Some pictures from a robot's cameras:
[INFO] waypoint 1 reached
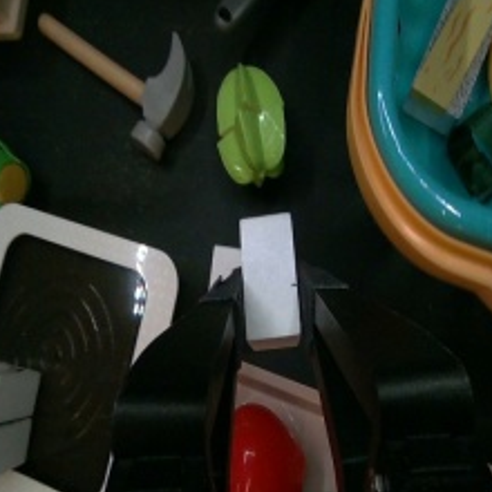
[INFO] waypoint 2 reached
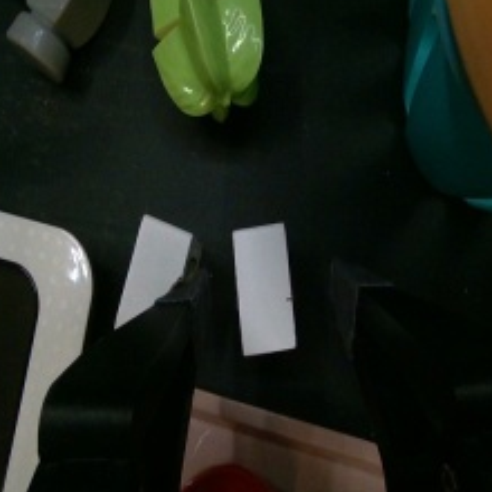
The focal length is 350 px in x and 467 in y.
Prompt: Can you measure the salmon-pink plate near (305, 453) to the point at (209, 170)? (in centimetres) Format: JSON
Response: {"result_cm": 10.7}

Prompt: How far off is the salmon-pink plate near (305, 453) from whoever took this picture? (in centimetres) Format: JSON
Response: {"result_cm": 15.8}

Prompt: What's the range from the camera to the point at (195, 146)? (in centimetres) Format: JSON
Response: {"result_cm": 16.9}

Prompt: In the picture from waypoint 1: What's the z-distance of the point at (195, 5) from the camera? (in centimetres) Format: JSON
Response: {"result_cm": 28.3}

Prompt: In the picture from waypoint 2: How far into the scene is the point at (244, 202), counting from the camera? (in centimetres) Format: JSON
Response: {"result_cm": 16.7}

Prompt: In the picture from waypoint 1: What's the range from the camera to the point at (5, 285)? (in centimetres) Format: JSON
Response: {"result_cm": 25.1}

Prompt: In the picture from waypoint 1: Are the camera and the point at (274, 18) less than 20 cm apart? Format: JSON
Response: {"result": false}

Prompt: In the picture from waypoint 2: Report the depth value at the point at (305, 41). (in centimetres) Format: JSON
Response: {"result_cm": 17.4}

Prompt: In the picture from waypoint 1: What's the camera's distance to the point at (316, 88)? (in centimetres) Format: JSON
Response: {"result_cm": 26.8}

